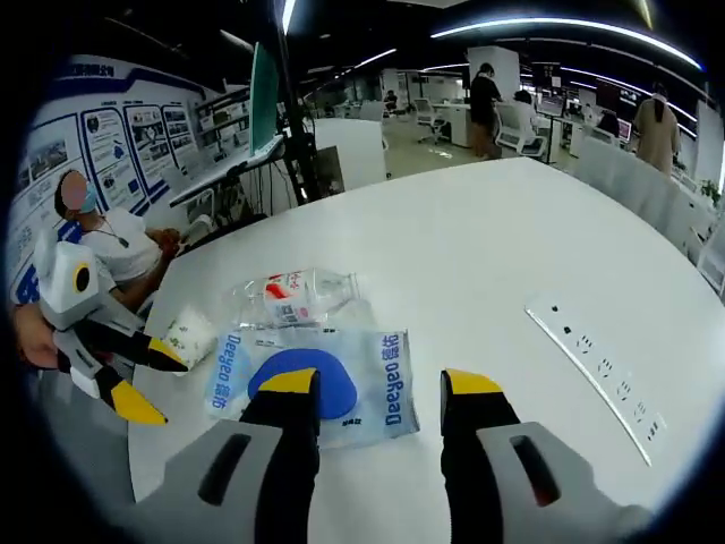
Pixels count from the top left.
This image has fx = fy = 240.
What's the length of the vector from the surface at (484,158) to the surface at (231,143)?
Answer:
4.36 metres
How far are the surface at (235,205) and the surface at (435,461) from each other?
Answer:
2.37 metres
In three-dimensional space, how far apart are the surface at (352,405) and the surface at (404,373)?
Answer:
0.05 metres
Estimate the camera's range to the surface at (404,373).
Answer:
0.19 metres
How far back from the surface at (352,405) is the surface at (435,167) along the optical axis?
Answer:
2.73 metres
Camera distance of the surface at (484,158)?
Answer:
3.11 metres
